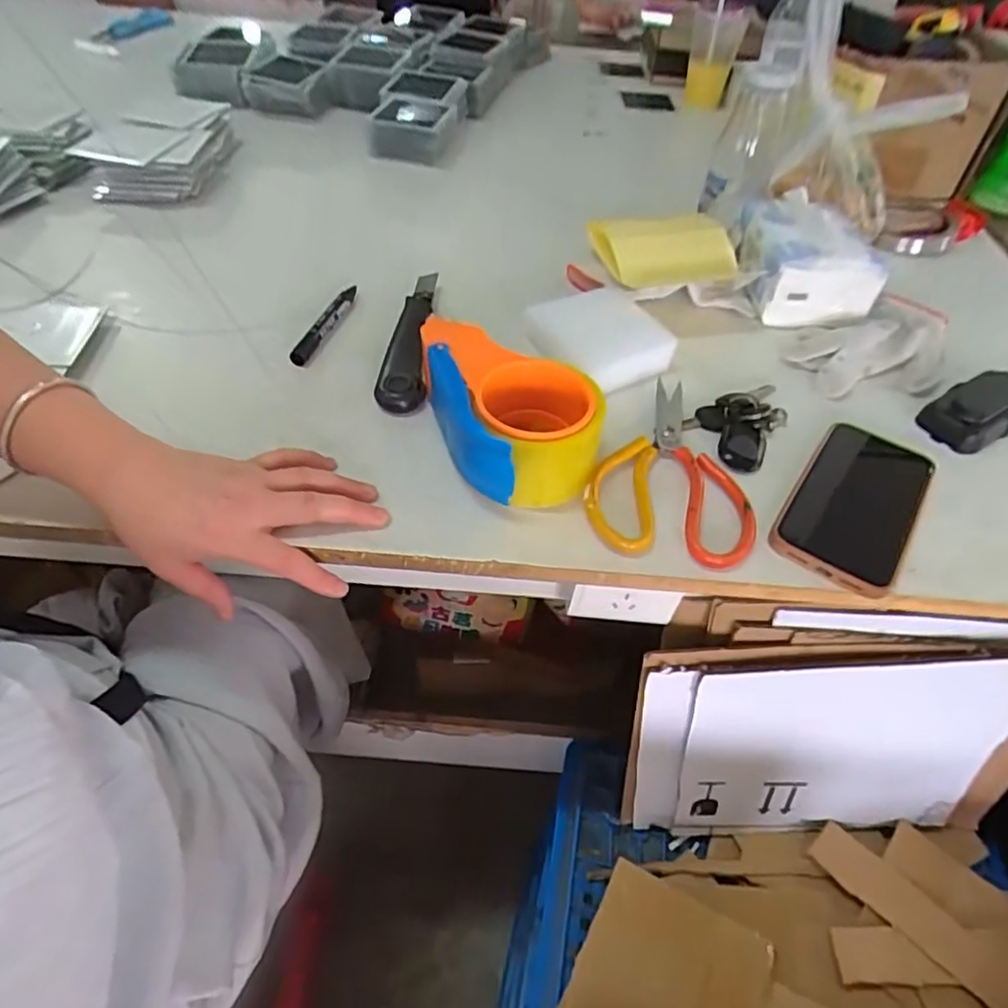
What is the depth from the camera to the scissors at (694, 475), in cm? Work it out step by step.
Opposite edges: (657, 381), (754, 545)
Real size across the line of sight ≈ 14.0 cm
Size in the image = sqrt((754 - 657)^2 + (545 - 381)^2) = 191 px
Focal length ≈ 630 px
Distance from the camera = focal length * real size / size in the image = 630 * 14.0 / 191 = 46.2 cm
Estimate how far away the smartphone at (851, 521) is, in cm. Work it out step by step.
Opposite edges: (882, 439), (824, 576)
Real size across the line of sight ≈ 10.5 cm
Size in the image = sqrt((882 - 824)^2 + (576 - 439)^2) = 149 px
Distance from the camera = focal length * real size / size in the image = 630 * 10.5 / 149 = 44.4 cm
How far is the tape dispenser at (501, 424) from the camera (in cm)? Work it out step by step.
Opposite edges: (485, 332), (486, 498)
Real size across the line of sight ≈ 12.0 cm
Size in the image = sqrt((486 - 485)^2 + (498 - 332)^2) = 166 px
Distance from the camera = focal length * real size / size in the image = 630 * 12.0 / 166 = 45.5 cm
